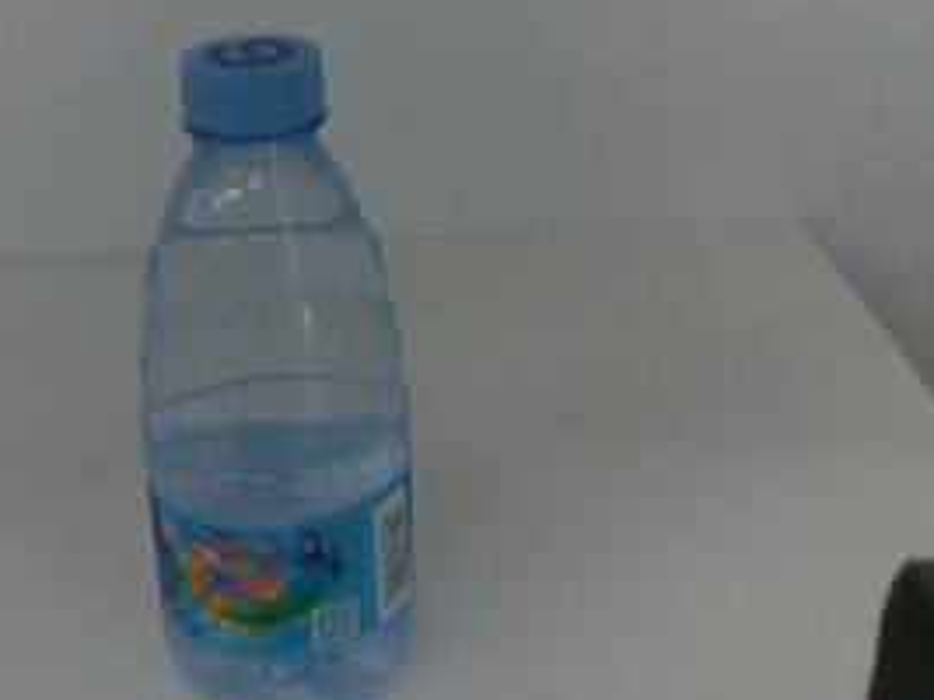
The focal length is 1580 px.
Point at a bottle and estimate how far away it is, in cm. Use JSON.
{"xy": [278, 435], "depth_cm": 36.3}
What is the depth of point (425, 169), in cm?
65.6
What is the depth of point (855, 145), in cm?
65.3
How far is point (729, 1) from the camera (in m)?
0.625
